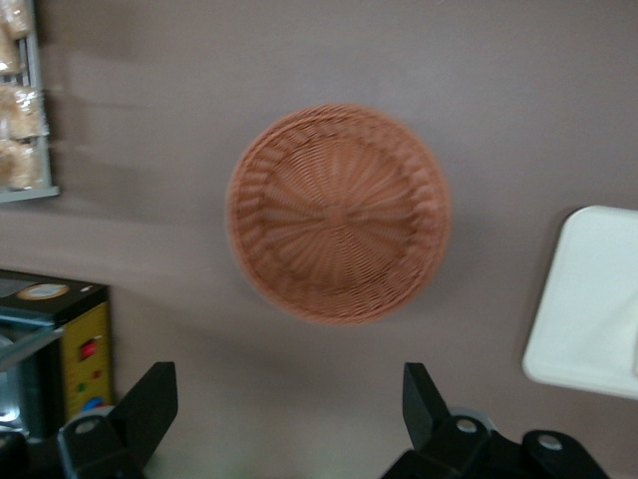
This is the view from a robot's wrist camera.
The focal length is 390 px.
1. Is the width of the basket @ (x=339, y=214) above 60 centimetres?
no
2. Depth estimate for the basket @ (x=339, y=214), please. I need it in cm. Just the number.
55.0
